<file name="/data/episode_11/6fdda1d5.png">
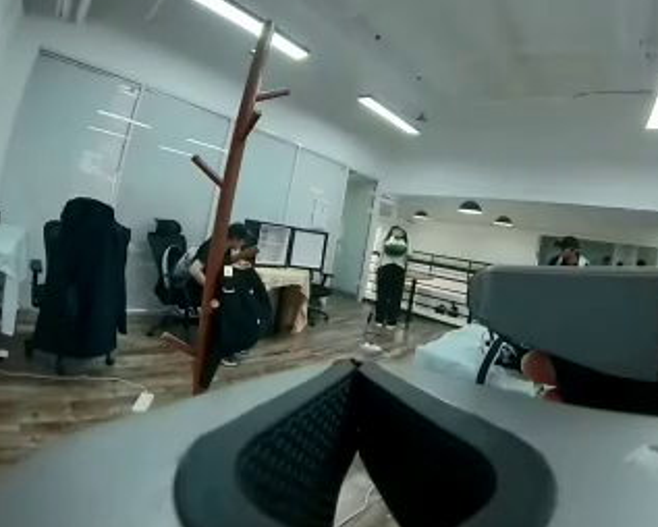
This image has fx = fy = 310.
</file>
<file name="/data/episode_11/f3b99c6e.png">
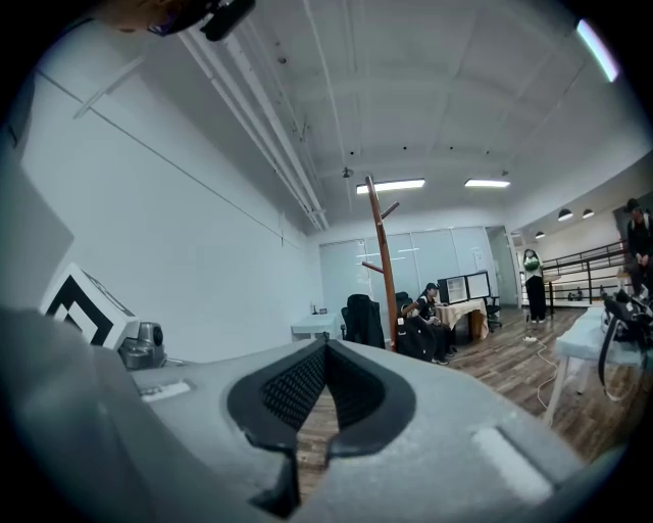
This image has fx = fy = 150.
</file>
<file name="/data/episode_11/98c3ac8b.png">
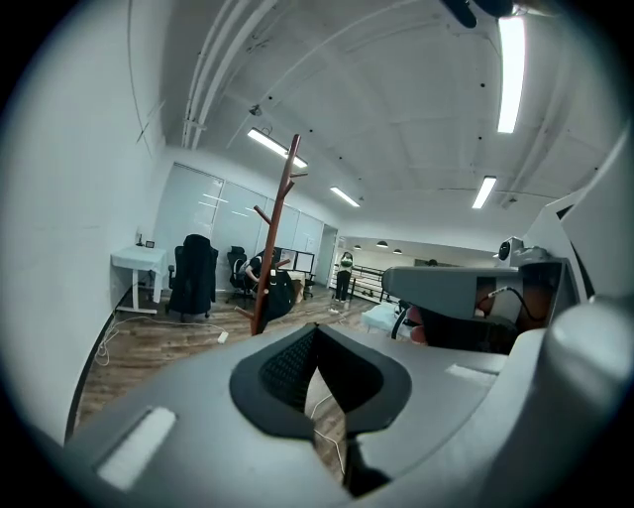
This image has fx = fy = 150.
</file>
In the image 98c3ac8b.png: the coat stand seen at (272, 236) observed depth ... 54 centimetres
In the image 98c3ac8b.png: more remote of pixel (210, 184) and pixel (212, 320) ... pixel (210, 184)
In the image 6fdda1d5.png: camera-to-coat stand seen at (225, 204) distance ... 65 centimetres
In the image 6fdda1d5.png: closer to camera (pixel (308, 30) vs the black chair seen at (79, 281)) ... the black chair seen at (79, 281)
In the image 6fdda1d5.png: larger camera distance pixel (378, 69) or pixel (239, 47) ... pixel (378, 69)
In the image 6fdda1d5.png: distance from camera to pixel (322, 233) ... 354 centimetres
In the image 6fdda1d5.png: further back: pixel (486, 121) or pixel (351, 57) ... pixel (486, 121)
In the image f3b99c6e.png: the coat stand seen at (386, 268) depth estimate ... 53 centimetres
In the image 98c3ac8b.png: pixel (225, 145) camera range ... 245 centimetres
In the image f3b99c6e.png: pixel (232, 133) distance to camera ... 127 centimetres
